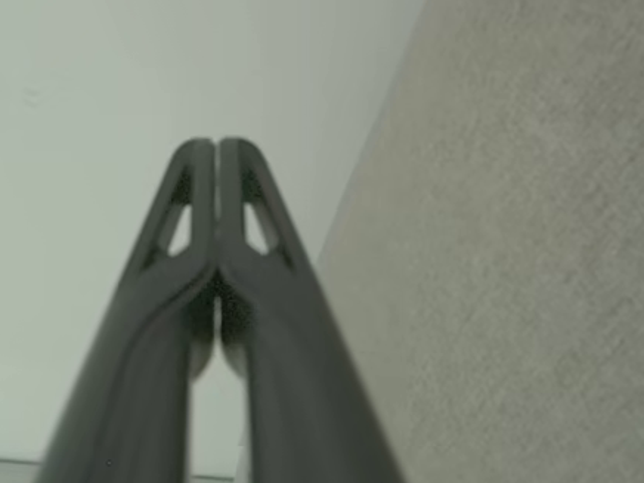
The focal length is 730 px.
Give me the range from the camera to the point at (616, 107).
22.6 centimeters.
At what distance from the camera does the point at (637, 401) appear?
21.1 centimeters.
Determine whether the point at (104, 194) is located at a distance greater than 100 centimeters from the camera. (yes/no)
No.
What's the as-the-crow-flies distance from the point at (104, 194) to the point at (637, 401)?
58.8 centimeters.
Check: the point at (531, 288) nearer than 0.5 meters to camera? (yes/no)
Yes.
